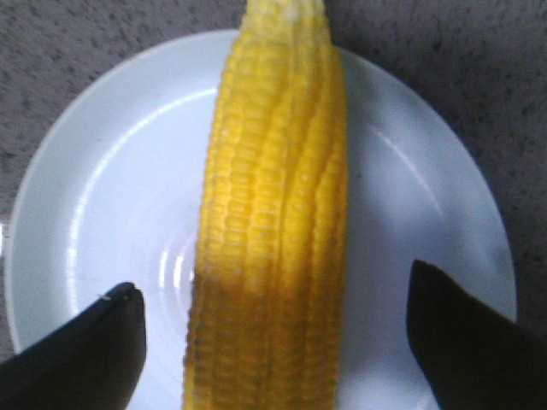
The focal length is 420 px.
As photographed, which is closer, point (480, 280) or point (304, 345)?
point (304, 345)

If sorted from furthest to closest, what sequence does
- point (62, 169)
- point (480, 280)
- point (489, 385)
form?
point (62, 169) > point (480, 280) > point (489, 385)

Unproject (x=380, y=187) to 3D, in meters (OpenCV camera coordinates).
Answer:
(0.040, -0.003, 0.152)

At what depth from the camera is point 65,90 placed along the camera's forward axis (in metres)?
0.183

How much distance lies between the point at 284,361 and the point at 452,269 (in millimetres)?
72

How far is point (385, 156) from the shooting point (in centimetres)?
14.8

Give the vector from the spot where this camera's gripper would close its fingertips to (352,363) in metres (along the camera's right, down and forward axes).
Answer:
(0.028, 0.031, 0.042)

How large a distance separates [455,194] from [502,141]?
0.107 ft

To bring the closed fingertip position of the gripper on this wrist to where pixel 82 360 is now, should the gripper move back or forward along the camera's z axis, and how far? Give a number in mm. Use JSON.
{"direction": "back", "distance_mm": 33}

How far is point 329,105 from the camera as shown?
0.117 m

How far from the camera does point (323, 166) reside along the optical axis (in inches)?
4.48

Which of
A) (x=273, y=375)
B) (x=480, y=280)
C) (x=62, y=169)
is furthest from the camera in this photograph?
(x=62, y=169)

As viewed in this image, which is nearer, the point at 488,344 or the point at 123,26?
the point at 488,344

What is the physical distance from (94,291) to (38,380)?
11.2cm

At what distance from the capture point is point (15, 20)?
0.187 meters

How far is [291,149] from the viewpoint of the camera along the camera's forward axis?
0.366 feet

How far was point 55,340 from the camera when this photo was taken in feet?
0.277

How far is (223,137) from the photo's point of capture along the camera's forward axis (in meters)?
0.116

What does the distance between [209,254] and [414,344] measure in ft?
0.202

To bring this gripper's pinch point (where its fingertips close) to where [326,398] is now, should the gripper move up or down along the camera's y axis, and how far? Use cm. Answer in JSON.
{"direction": "down", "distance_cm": 2.4}

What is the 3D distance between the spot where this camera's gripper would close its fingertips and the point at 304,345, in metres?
0.011

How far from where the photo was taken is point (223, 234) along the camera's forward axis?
0.112 metres

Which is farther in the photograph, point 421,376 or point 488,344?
point 421,376

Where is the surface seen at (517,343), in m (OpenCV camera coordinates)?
(0.045, 0.027, 0.078)

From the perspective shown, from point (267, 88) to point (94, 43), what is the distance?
10.6cm

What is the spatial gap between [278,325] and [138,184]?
0.093 meters

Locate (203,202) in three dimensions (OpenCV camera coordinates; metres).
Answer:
(-0.019, 0.002, 0.118)
